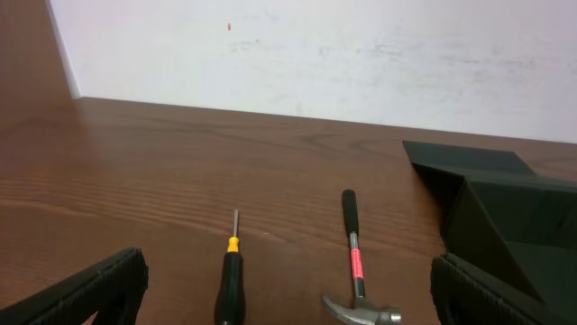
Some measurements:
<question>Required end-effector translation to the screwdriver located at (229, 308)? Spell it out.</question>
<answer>left: five centimetres; down: fourteen centimetres; forward: nine centimetres</answer>
